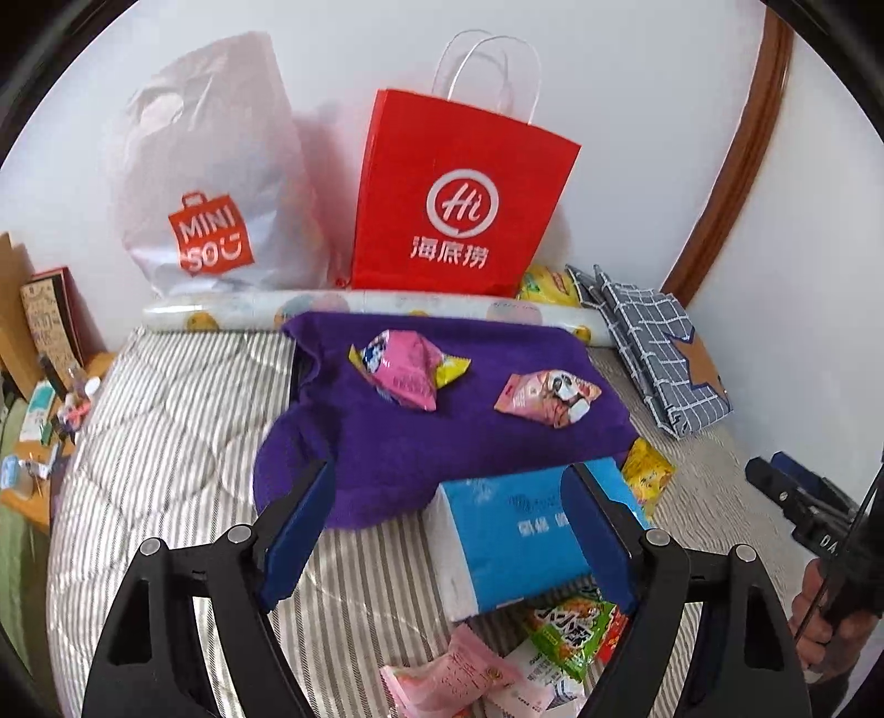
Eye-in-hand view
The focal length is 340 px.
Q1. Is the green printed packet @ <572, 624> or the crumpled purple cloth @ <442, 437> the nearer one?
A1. green printed packet

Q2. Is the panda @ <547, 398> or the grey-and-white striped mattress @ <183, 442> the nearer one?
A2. grey-and-white striped mattress

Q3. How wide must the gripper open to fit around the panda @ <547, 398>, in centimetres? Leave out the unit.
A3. 5.4

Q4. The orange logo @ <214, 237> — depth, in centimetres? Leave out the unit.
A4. 27.1

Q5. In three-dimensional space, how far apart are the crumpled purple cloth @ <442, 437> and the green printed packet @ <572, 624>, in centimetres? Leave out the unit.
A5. 19.3

